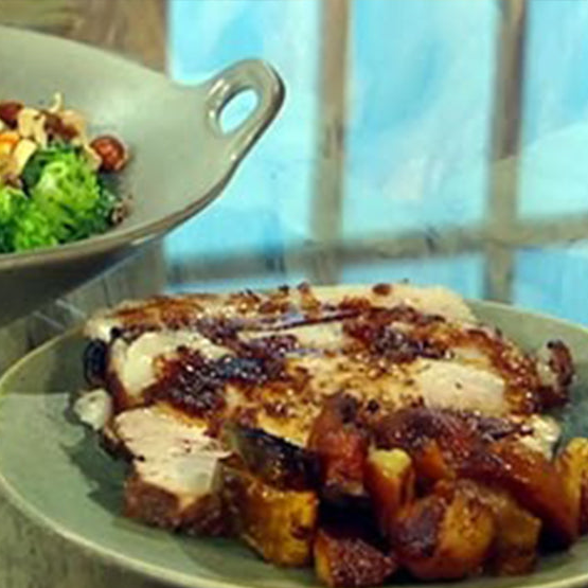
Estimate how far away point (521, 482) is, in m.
1.35
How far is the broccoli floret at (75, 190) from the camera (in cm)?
152.0
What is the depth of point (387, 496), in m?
1.34
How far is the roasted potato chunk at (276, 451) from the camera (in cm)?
135.1
